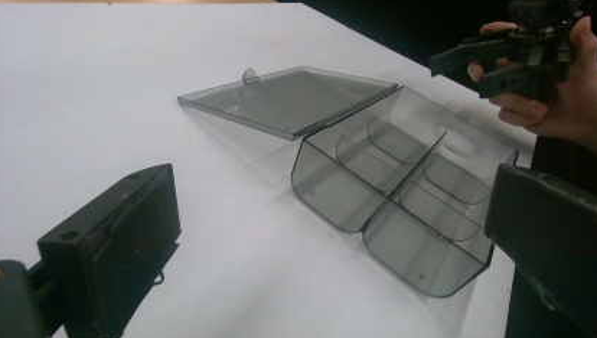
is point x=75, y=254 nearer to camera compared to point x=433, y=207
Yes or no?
yes

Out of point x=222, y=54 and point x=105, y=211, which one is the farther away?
point x=222, y=54

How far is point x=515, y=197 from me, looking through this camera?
0.072 m

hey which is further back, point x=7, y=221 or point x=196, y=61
point x=196, y=61

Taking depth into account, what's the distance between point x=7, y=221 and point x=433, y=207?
0.273 m

